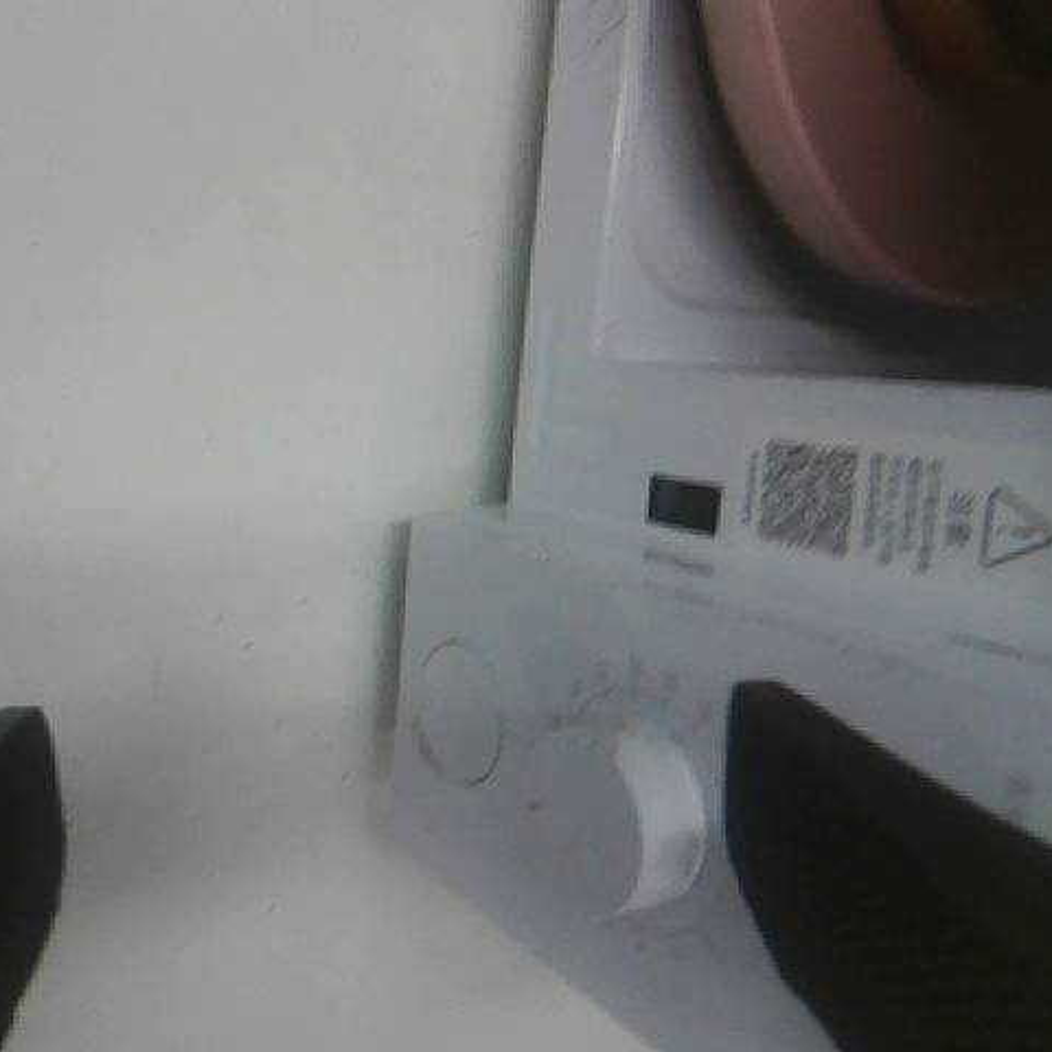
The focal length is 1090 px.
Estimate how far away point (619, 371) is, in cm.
24.4
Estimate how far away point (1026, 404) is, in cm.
17.0
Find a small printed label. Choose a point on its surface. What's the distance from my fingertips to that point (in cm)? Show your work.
Where the fingertips would meet: pixel (378, 772), depth ~ 12.0 cm
Small printed label: pixel (906, 505), depth ~ 18.6 cm
Forward = object depth - fingertip depth = 18.6 - 12.0 = 6.6 cm
Right of the fingertips ~ 8.9 cm
Down from the fingertips ~ -2.8 cm
Straight-line distance = sqrt(forward**2 + right**2 + down**2) = sqrt(6.6**2 + 8.9**2 + (-2.8)**2) = 11.4 cm
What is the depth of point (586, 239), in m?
0.265
